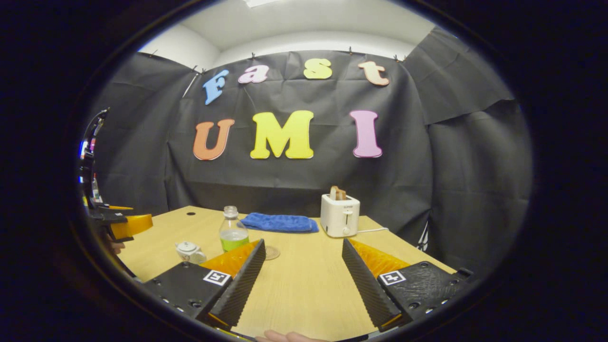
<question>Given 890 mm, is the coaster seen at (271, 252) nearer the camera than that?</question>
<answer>yep</answer>
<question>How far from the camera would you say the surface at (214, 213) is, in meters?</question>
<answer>0.771 m</answer>
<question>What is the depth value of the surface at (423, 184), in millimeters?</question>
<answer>678 mm</answer>
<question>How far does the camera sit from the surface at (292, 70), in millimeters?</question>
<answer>863 mm</answer>
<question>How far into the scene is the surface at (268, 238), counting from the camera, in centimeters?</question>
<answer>53.9 cm</answer>
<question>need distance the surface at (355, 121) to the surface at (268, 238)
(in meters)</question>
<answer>0.780 m</answer>
